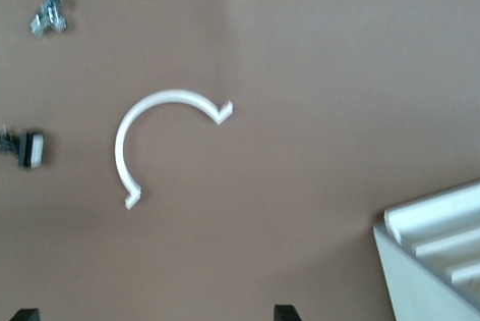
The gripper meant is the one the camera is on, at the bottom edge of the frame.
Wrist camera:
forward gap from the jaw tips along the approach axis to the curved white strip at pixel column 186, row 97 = 38 centimetres
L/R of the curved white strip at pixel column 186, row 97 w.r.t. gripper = Right
